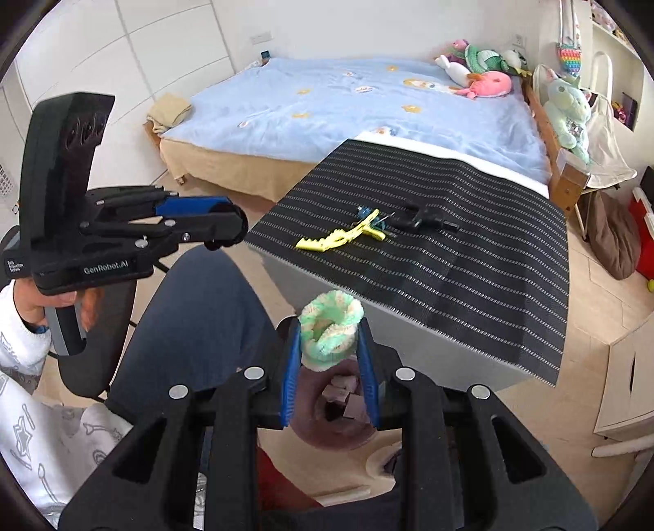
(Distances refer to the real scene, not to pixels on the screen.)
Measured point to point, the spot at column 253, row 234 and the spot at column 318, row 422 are 0.498 m apart.
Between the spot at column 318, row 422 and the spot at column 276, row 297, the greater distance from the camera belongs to the spot at column 276, row 297.
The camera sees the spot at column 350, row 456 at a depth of 0.521 m.
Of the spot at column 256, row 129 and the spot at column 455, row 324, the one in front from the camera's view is the spot at column 455, row 324.
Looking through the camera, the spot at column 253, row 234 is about 0.345 m away.
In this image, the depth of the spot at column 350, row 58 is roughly 1.278 m.
